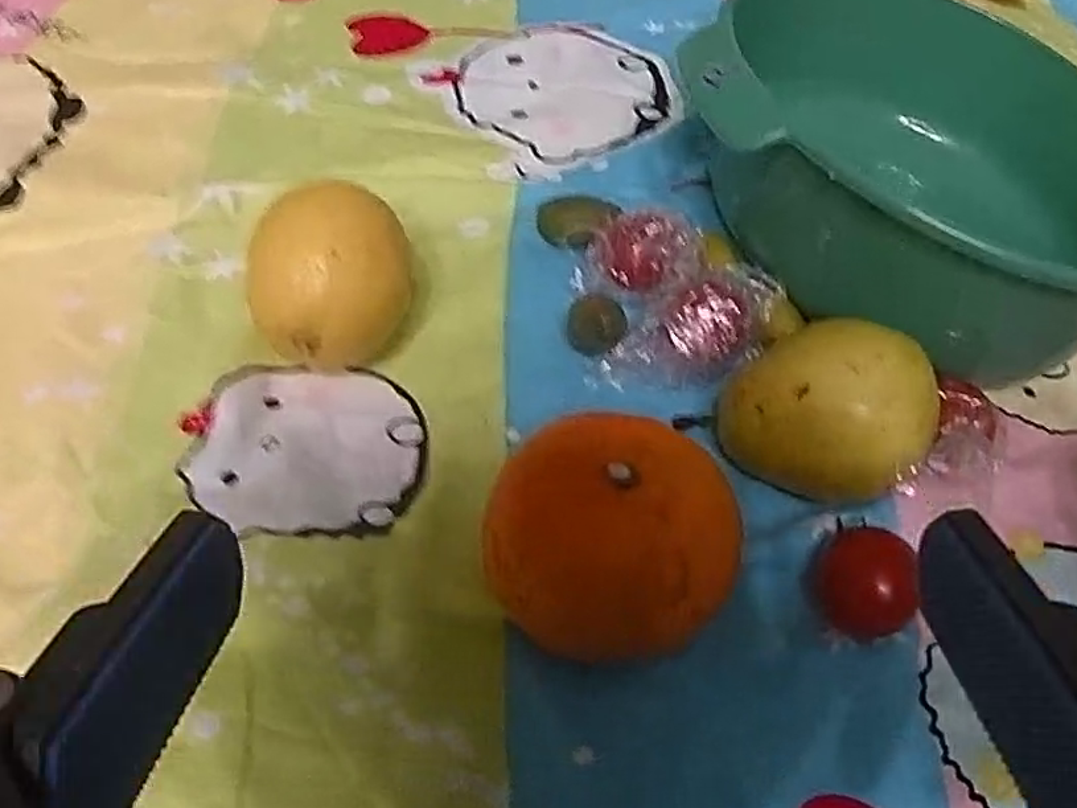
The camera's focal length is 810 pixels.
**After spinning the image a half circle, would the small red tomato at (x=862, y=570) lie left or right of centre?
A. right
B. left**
B

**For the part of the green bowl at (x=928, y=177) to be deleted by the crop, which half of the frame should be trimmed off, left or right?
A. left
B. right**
B

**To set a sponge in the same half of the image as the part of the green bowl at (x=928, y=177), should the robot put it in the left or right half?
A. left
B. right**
B

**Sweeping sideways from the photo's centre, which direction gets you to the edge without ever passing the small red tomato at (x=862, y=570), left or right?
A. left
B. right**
A

